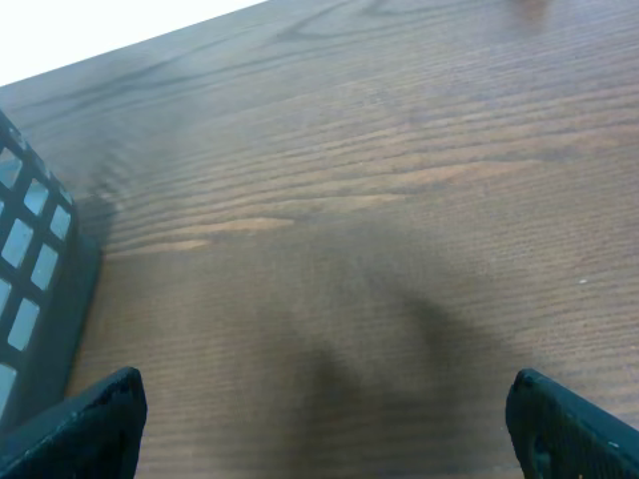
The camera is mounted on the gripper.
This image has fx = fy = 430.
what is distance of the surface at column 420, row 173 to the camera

approximately 28.2 centimetres

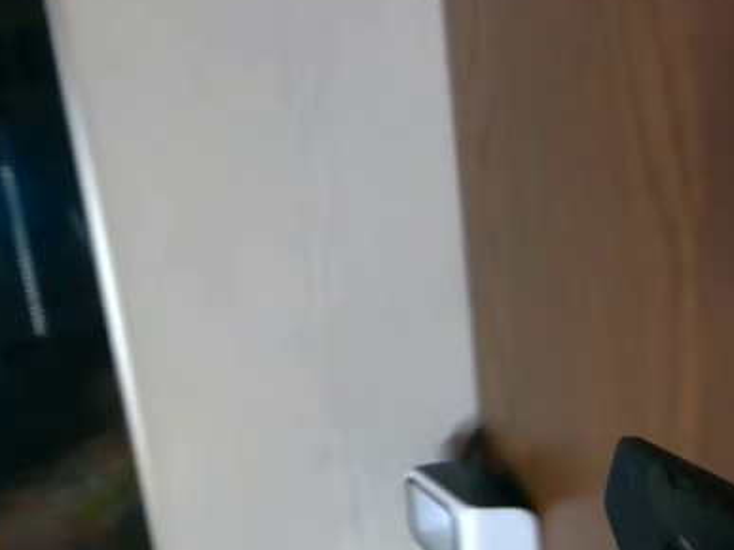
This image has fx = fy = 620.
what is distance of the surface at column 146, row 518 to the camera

approximately 66.9 centimetres

